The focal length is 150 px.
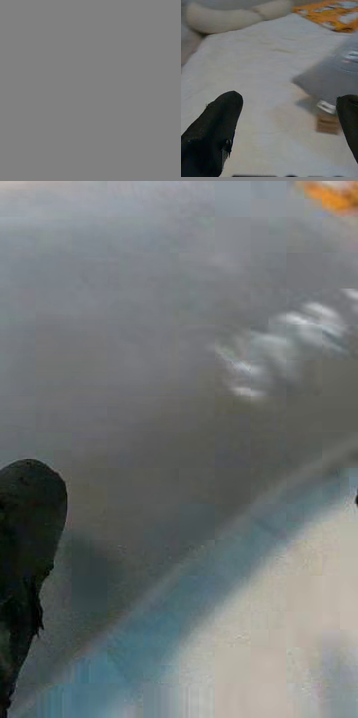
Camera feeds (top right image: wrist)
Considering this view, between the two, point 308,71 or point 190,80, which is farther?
point 190,80

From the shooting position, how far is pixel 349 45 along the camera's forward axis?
0.937 feet

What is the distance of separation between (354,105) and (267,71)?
18.51 inches

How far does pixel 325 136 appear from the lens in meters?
0.29

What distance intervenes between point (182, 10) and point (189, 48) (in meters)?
0.32

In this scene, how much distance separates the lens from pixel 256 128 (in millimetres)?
349

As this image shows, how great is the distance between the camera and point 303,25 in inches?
33.72

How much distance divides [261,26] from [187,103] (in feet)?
2.30

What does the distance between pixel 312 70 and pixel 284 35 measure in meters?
0.57

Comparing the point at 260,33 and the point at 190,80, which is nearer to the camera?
the point at 190,80

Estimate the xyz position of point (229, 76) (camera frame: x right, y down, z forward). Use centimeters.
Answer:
(-14.5, -4.2, 56.1)

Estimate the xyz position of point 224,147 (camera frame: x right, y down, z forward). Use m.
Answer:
(-0.022, 0.028, 0.073)

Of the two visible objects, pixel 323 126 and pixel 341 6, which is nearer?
pixel 323 126

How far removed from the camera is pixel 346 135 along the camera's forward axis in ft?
0.29

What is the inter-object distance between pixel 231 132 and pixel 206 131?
0.072 ft

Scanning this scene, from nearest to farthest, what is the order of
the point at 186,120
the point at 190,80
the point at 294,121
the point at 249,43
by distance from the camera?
the point at 294,121, the point at 186,120, the point at 190,80, the point at 249,43

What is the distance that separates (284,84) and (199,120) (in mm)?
396

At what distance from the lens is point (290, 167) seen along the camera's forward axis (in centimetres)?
26.5

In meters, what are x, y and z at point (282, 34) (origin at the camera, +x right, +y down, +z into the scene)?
(0.071, -0.294, 0.821)

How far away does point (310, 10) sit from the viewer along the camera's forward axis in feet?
3.33

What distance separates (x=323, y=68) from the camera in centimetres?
28.4

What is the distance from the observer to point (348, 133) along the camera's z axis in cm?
8.5

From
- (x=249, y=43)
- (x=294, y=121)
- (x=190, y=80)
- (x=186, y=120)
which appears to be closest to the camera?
(x=294, y=121)
